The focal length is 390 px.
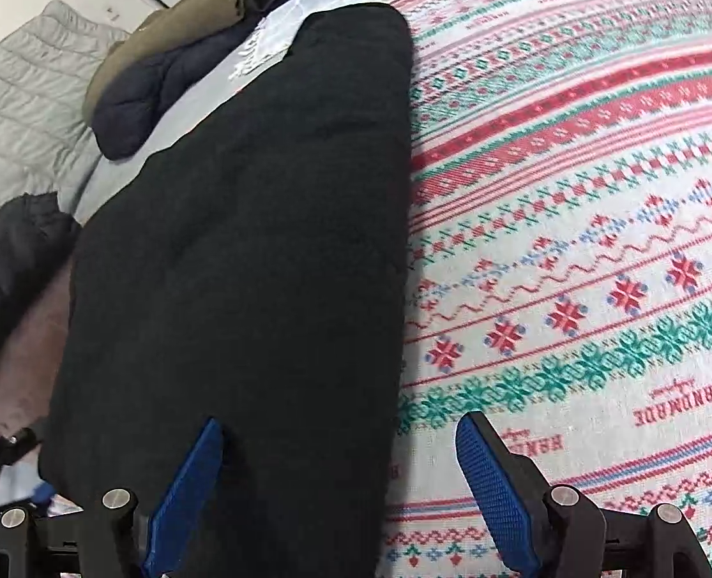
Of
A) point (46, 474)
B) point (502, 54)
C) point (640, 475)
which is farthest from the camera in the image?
point (502, 54)

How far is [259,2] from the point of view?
0.632 metres

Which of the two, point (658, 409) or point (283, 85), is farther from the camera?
point (283, 85)

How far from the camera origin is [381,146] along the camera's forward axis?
7.82 inches

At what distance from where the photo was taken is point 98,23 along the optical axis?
0.941 m

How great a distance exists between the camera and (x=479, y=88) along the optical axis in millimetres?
238

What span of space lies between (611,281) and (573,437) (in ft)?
0.223

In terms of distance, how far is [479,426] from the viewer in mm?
101

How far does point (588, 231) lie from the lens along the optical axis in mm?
159

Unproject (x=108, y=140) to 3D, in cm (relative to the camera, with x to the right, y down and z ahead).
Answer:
(-55.9, -35.0, 72.4)

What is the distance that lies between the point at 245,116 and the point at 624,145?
0.715 feet

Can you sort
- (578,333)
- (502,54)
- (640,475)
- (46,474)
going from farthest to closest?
(502,54)
(46,474)
(578,333)
(640,475)

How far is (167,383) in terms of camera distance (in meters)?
0.154

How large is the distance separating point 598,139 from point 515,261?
88 millimetres

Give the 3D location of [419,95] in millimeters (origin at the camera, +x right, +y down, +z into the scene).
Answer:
(49, -146, 269)

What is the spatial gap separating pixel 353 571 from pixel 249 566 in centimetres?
3.8

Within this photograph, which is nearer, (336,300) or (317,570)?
(317,570)

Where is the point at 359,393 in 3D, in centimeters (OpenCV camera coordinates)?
(0.1, 3.9, 14.4)

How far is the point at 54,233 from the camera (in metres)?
0.369

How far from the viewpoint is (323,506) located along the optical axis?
12.3 cm

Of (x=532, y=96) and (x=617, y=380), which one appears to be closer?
(x=617, y=380)

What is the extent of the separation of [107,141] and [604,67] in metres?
0.923

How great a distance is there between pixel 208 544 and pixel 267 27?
797 millimetres
